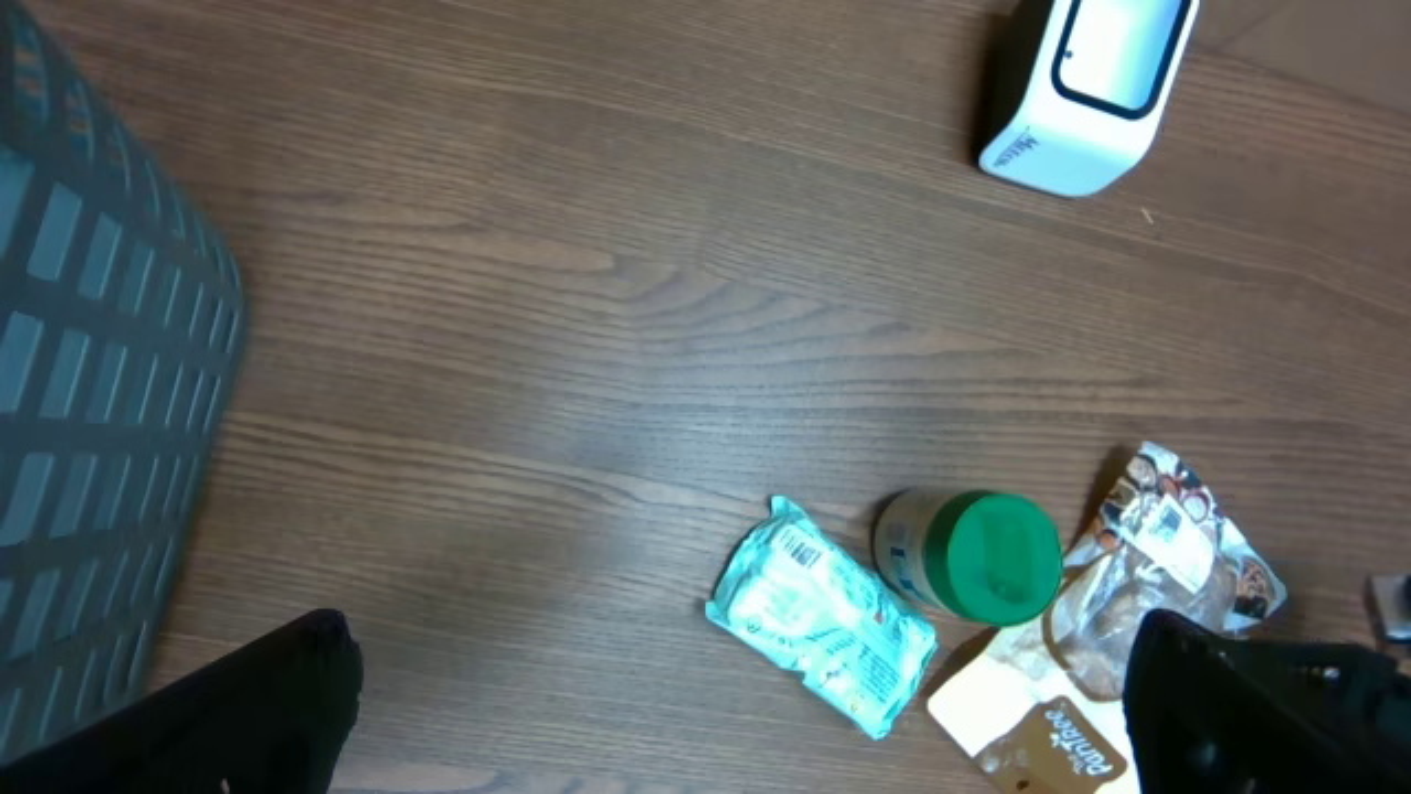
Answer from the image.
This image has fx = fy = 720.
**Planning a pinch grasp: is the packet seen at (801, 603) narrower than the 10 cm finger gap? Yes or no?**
yes

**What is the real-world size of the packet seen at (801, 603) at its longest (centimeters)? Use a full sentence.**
In the real world, the longest dimension of the packet seen at (801, 603) is about 12.1 cm.

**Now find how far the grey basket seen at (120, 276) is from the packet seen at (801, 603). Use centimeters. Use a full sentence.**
A straight line from the packet seen at (801, 603) to the grey basket seen at (120, 276) would be 32.9 cm long.

